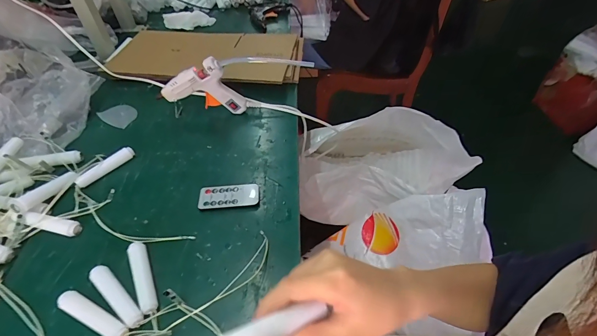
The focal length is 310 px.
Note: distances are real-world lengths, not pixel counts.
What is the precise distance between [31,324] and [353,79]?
1.335 meters

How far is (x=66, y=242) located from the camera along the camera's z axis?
41.1 centimetres

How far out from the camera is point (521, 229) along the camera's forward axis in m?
1.617

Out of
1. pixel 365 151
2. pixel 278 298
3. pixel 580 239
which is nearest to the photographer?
pixel 278 298

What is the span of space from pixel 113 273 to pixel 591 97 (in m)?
2.268

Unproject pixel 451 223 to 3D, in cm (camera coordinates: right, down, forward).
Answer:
(27.6, 10.1, 56.5)

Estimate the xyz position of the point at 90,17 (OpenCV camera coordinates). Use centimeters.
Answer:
(-45.4, -32.7, 68.4)

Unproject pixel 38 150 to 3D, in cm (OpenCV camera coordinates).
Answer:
(-43.2, -2.9, 52.3)

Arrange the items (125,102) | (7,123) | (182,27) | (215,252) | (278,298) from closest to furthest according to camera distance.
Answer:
(278,298) → (215,252) → (7,123) → (125,102) → (182,27)

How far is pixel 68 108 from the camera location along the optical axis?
0.559m

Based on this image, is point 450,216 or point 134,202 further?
point 450,216

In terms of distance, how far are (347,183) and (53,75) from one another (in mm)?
623

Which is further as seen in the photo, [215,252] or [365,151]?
[365,151]

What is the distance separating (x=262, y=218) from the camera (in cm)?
42.6

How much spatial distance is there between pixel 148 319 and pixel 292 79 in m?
0.497

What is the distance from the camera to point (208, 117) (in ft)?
1.962

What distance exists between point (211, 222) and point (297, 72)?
36.6cm

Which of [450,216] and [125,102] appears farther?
[125,102]

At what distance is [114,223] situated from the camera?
0.431 m

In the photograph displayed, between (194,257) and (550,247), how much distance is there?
181.6cm

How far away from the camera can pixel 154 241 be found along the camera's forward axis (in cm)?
40.7

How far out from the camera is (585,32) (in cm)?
168.2

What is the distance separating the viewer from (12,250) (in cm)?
39.7
